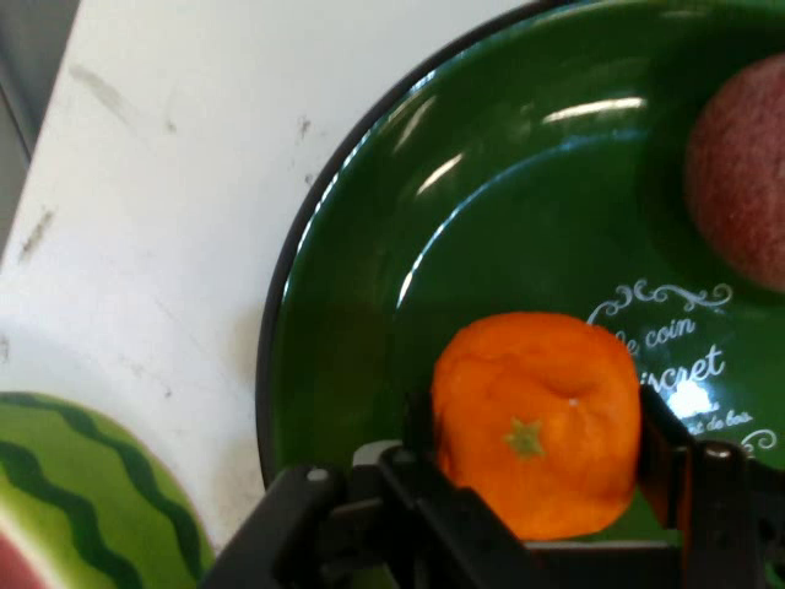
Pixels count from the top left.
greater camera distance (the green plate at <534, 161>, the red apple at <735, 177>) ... The green plate.
